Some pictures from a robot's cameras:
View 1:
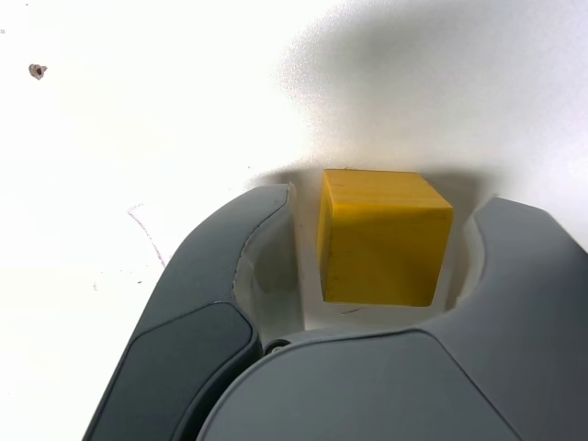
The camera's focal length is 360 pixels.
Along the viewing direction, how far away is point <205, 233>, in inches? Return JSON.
{"result_in": 3.7}
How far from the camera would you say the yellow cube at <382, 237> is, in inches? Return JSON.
{"result_in": 4.5}
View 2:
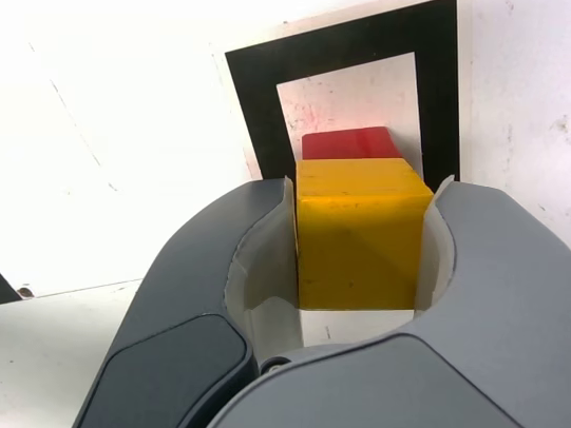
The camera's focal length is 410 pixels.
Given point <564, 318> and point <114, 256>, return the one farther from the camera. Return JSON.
{"result": "point <114, 256>"}
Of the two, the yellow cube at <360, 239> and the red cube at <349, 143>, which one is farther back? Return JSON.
{"result": "red cube"}
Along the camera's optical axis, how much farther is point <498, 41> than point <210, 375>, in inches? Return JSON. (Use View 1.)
{"result_in": 2.6}
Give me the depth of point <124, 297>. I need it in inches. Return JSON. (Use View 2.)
{"result_in": 10.0}
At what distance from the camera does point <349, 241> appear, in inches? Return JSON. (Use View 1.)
{"result_in": 4.5}
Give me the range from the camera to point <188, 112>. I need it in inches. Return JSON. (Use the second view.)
{"result_in": 7.5}
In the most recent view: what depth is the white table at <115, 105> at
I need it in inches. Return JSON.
{"result_in": 7.5}
